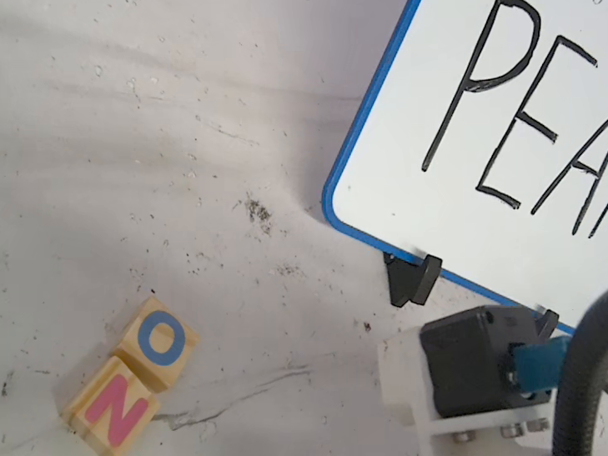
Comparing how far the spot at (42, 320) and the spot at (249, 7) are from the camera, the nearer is the spot at (42, 320).
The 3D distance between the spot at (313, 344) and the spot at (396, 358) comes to 5 inches.
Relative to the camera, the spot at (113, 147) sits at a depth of 11 inches.
